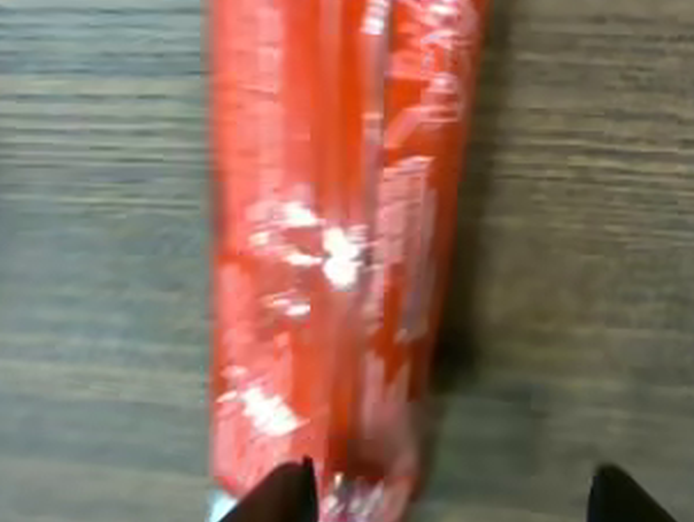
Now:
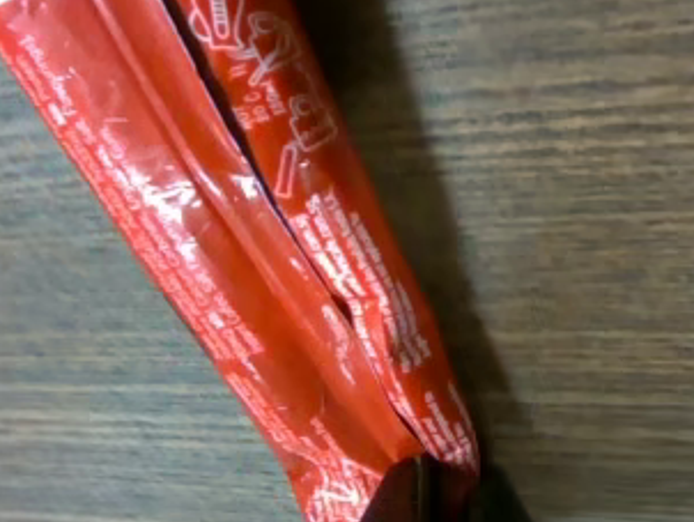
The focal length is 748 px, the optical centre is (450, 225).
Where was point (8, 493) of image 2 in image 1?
[63, 447]
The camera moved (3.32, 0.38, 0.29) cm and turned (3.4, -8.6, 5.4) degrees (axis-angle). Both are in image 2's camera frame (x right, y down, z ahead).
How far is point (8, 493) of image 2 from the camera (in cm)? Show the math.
In image 1: (63, 447)
Lens distortion: small
Without the rotation = (63, 447) rotated by (-3.4, 8.6, -5.4) degrees = (213, 510)
Shift in x = 213 − 8 = 205 px
Pixels from centre = 213 − 450 = -237 px
Depth = (focal length × move right − pixels from centre × move ahead) ÷ shift = (748 × 3.32 − (-237) × 0.29) ÷ 205 = (2483.36 − (-68.73)) ÷ 205 = 2552.09 ÷ 205 = 12.4 cm
